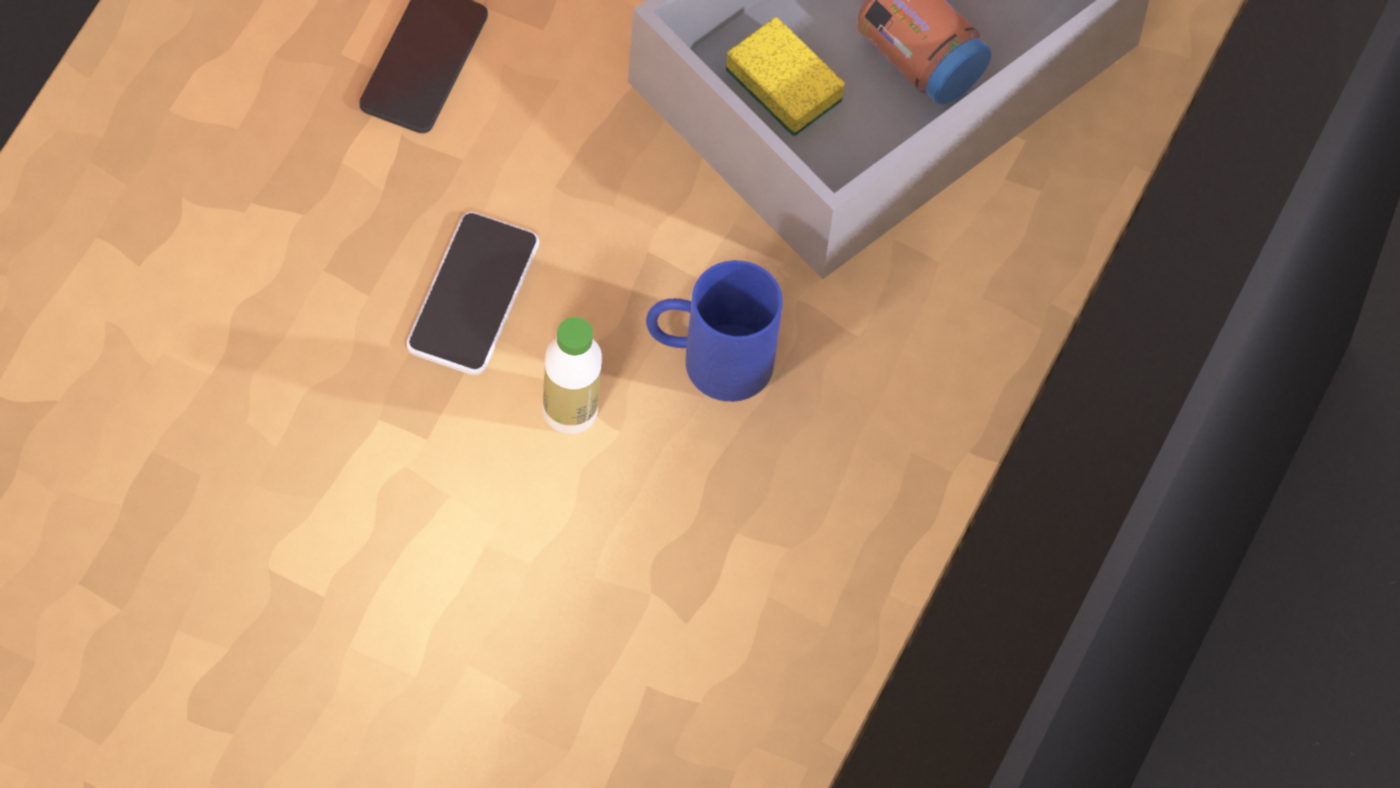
Operator: please estimate depth for the jar near (926, 44)
[m]
Robot: 4.53 metres
Operator: what's the real distance the mug near (727, 329) to the phone near (423, 62)
[m]
Robot: 0.37 metres
Operator: Is the mug near (727, 329) more than 7 metres from where the picture was taken?
Robot: no
Operator: What depth would a depth sensor at the camera report for the phone near (423, 62)? [m]
Robot: 4.57 metres
Operator: Range to the bottle near (572, 377)? [m]
Robot: 4.32 metres
Operator: Tell me if point (501, 233) is beyond 8.4 metres from the camera.
Robot: no
Operator: Camera-to-point (1373, 96) range? [m]
Robot: 4.35 metres
